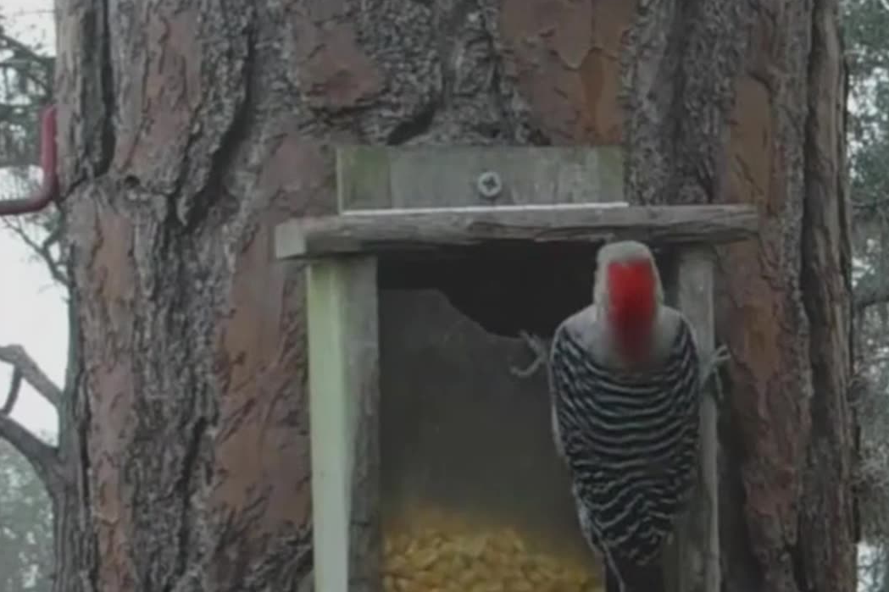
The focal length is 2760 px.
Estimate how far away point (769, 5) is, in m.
1.54
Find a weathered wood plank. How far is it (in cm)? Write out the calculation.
Pixel: (513, 228)
Endpoints: (276, 237), (758, 218)
Size in the image = √((758 - 276)² + (237 - 218)²) = 482 px
Physical size ≈ 23.0 cm
Depth = focal length · physical size / size in the image = 2760 · 23.0 / 482 = 131.7 cm
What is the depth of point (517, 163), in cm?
146.2
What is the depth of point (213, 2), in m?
1.48
